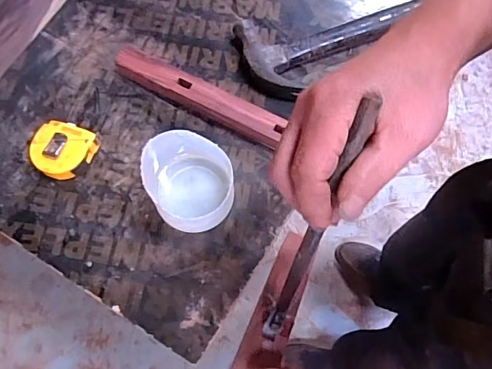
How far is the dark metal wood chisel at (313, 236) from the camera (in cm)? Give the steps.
Edge pixels: (377, 94), (271, 339)
Actual size ≈ 16.9 cm
Size in the image = √((377 - 271)² + (339 - 94)²) = 267 px
Focal length ≈ 440 px
Depth = focal length · actual size / size in the image = 440 · 16.9 / 267 = 27.9 cm
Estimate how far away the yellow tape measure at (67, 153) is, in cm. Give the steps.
Edge pixels: (28, 149), (99, 149)
Actual size ≈ 8.7 cm
Size in the image = 99 - 28 = 71 px
Depth = focal length · actual size / size in the image = 440 · 8.7 / 71 = 53.9 cm
